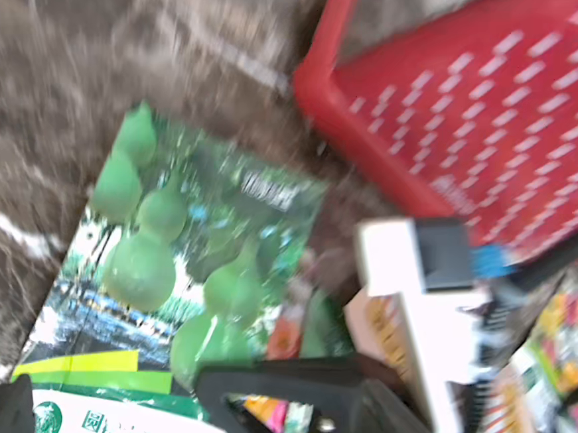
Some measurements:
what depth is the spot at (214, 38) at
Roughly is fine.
Close to 12 inches.

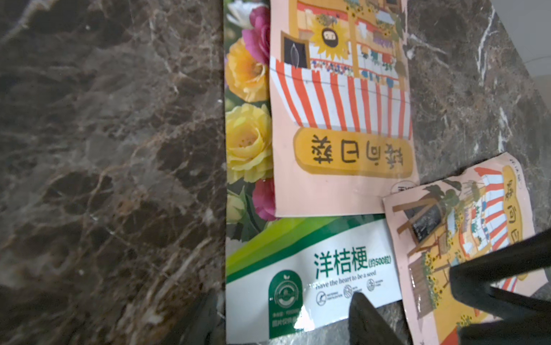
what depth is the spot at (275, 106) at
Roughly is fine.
Close to 5 inches.

